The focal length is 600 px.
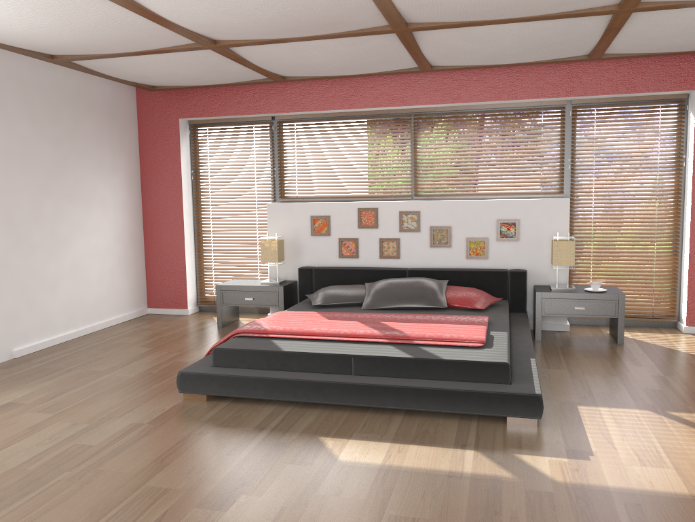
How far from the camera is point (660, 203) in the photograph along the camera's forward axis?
18.0 feet

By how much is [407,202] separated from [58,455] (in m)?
3.72

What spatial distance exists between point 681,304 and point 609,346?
112cm

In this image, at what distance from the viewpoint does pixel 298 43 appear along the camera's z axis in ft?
14.3

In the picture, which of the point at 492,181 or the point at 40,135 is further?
the point at 492,181

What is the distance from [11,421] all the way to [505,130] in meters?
4.64

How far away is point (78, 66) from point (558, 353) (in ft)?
14.9

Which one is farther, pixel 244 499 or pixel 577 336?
pixel 577 336

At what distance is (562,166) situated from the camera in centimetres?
561

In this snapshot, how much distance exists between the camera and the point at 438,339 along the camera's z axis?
3.83 meters

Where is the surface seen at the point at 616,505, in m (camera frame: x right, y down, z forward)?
(1.09, 0.98, 2.43)

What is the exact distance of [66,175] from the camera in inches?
214

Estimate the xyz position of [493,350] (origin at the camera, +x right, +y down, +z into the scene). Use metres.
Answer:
(0.89, 0.54, 3.67)

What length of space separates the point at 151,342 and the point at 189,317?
1.14m

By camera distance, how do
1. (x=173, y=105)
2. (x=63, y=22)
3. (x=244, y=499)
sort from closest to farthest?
(x=244, y=499) → (x=63, y=22) → (x=173, y=105)

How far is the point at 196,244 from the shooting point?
21.8ft

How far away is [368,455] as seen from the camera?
2.94 metres

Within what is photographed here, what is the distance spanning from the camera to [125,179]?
20.6ft

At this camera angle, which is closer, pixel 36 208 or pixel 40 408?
pixel 40 408

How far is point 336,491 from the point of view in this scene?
8.49ft

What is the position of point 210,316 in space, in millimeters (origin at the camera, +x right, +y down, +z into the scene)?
(-1478, 595, 6475)

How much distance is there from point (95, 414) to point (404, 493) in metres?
2.00

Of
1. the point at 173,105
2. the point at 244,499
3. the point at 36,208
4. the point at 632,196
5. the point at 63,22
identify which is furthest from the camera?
the point at 173,105
